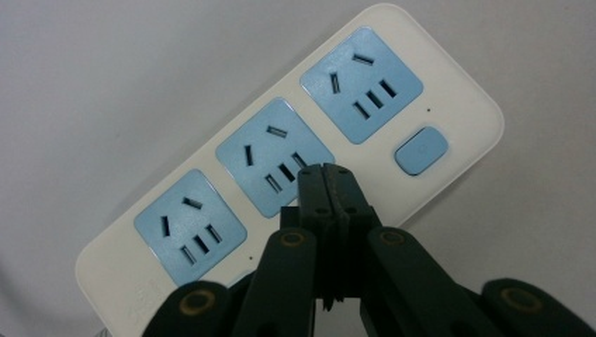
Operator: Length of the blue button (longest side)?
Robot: approx. 0.019 m
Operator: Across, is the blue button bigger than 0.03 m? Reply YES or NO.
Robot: NO
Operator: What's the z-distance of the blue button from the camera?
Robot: approx. 0.109 m
